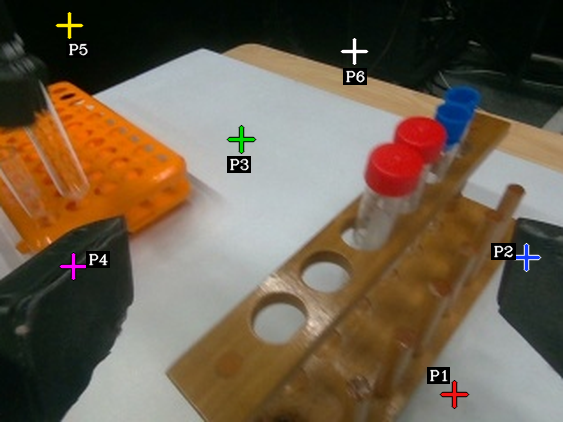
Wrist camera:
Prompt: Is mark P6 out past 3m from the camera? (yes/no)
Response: no

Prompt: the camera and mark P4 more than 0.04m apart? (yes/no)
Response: yes

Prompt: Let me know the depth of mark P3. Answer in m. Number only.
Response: 0.402

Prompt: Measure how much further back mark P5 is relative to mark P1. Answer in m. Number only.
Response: 0.672

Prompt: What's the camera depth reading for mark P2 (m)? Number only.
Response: 0.079

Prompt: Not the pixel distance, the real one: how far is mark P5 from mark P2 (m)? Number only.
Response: 1.066

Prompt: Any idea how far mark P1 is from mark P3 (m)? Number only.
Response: 0.294

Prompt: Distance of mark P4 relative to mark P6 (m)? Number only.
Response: 1.644

